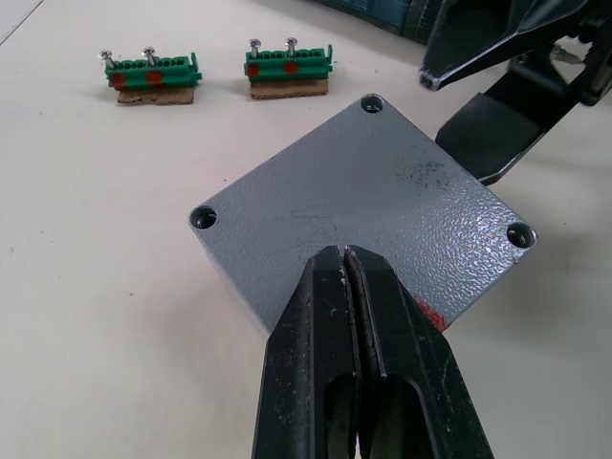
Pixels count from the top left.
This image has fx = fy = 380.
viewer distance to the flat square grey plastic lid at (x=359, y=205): 116 mm
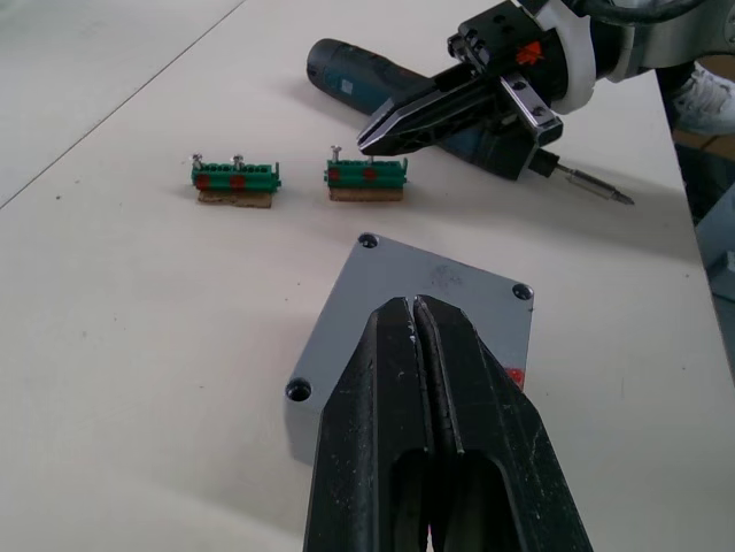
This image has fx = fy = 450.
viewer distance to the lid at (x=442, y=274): 177 mm
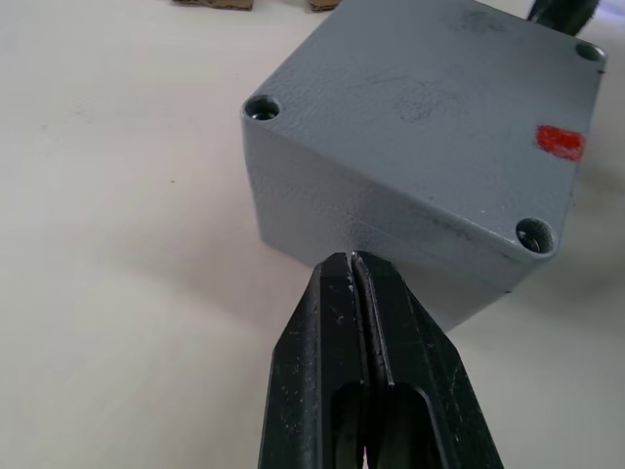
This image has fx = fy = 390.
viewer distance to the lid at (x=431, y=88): 91 mm
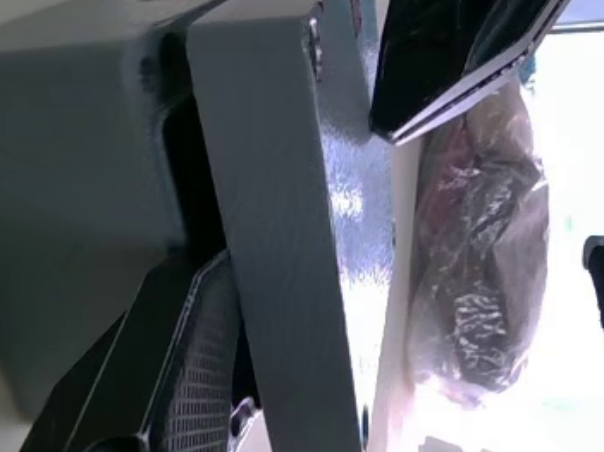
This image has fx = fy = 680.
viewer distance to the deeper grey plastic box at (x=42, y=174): 92 mm
